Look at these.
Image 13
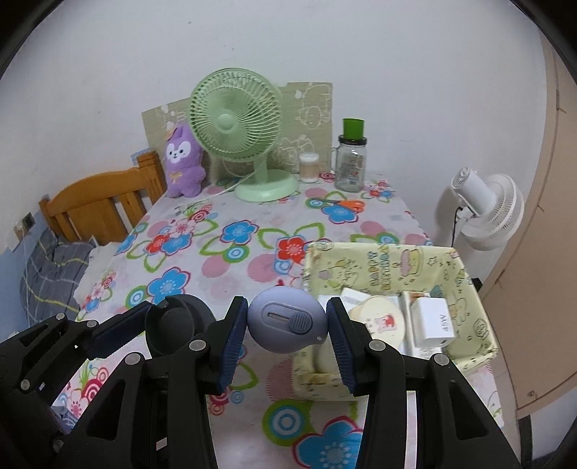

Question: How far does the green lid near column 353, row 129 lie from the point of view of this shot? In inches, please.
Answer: ~17.7 inches

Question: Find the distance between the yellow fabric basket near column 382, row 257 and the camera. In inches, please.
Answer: ~9.6 inches

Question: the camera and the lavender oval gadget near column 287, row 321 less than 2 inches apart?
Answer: no

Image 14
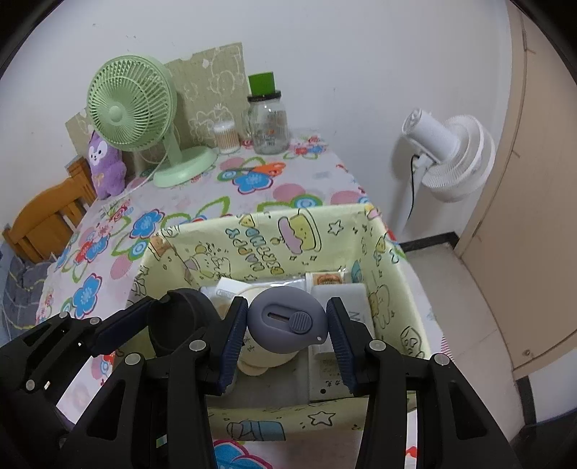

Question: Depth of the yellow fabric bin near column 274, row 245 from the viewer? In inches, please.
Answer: ~7.6 inches

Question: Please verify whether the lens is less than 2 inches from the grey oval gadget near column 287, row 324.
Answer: no

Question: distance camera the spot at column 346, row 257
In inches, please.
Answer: ~8.1 inches

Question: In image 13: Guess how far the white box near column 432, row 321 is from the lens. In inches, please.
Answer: ~7.8 inches

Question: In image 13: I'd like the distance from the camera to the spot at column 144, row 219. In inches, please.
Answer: ~20.6 inches

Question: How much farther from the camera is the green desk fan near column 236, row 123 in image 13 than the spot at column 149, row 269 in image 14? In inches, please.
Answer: 8.4 inches

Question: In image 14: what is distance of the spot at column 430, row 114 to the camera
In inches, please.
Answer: ~20.8 inches

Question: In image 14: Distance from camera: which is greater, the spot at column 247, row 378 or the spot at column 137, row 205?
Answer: the spot at column 137, row 205

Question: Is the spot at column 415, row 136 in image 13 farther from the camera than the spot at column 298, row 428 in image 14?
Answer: yes

